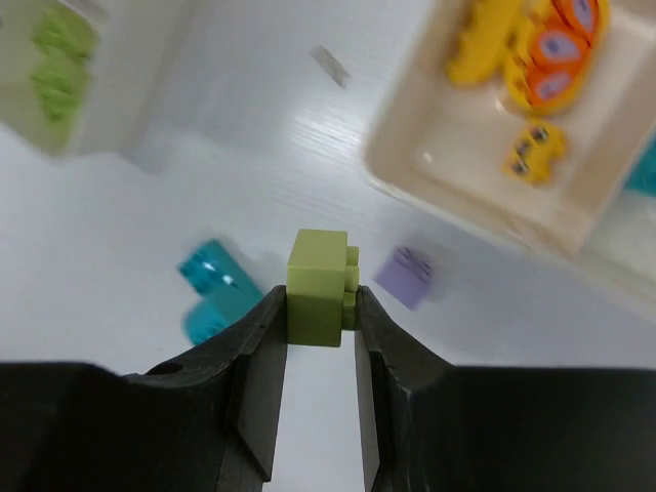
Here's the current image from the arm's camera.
Q1. The spot at (x=325, y=372) or the spot at (x=603, y=227): which one is farther away from the camera?
A1. The spot at (x=325, y=372).

Q2. Distance from camera: which is greater, the spot at (x=414, y=356) or the spot at (x=232, y=105)?
A2. The spot at (x=232, y=105).

Q3. What distance separates the spot at (x=243, y=311) from the camera?
A3. 27.6 cm.

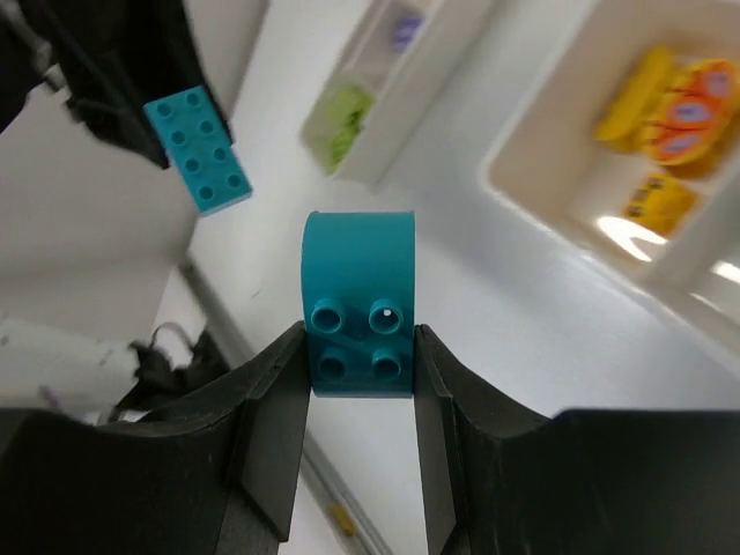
Q4. The spot at (x=109, y=347) or the spot at (x=628, y=297): which one is farther away from the camera?
A4. The spot at (x=109, y=347).

Q5. Distance from camera: which is greater, the spot at (x=198, y=287) or the spot at (x=680, y=320)?
A5. The spot at (x=198, y=287).

Q6. What distance separates the spot at (x=231, y=20) from the camera?
A6. 70.8 cm.

